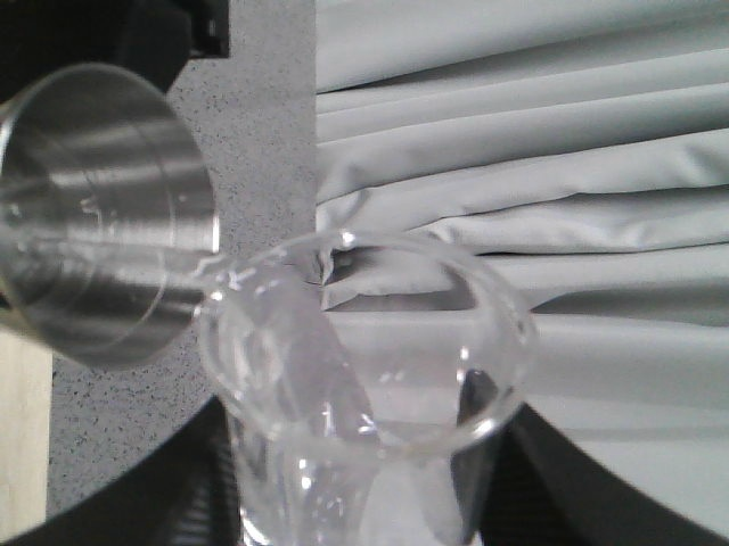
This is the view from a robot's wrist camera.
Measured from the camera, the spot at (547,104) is 50.5 cm away.
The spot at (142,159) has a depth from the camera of 10.0 cm.
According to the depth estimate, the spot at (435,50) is 56.1 cm from the camera.
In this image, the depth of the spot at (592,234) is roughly 47.7 cm.
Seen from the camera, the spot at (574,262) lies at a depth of 47.9 cm.
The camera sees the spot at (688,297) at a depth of 47.0 cm.
